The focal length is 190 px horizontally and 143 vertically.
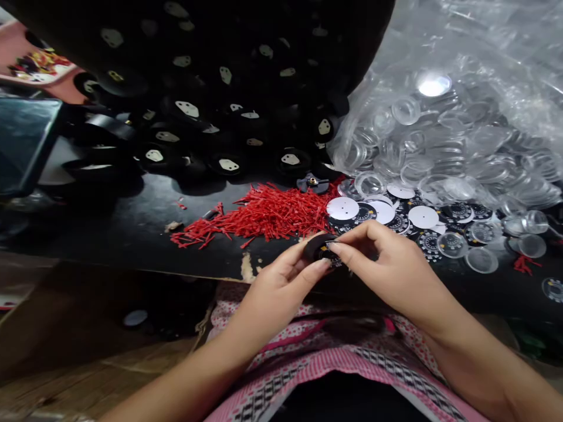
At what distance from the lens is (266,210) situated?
0.847 ft

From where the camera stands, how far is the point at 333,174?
0.277 m

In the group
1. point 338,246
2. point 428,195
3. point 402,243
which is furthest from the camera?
point 428,195

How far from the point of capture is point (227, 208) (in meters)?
0.290

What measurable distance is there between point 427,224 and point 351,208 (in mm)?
117

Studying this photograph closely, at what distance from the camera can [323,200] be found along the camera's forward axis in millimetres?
263

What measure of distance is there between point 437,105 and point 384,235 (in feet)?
0.967

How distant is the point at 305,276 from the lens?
18.0cm

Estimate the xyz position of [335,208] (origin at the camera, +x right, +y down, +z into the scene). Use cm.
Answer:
(7.5, -0.4, 25.8)

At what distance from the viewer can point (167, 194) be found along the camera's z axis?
0.992ft

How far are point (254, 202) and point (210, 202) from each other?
68 mm

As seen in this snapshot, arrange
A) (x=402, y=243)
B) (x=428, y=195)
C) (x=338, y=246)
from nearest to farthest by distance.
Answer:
(x=402, y=243) → (x=338, y=246) → (x=428, y=195)

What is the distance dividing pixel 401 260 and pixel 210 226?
0.771 feet

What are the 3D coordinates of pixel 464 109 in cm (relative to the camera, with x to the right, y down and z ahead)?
(27.3, -21.0, 23.0)

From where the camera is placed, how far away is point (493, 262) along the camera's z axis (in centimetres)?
21.3

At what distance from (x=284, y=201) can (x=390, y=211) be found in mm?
153

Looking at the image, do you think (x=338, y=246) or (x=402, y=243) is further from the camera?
(x=338, y=246)

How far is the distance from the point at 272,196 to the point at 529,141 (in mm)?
440

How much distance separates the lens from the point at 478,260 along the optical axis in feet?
0.713

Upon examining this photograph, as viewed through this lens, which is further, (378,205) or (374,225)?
(378,205)

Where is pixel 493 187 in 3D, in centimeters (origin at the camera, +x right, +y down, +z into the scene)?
(34.3, -5.2, 23.9)

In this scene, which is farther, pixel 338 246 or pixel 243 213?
pixel 243 213

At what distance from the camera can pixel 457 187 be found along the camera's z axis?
0.747 ft
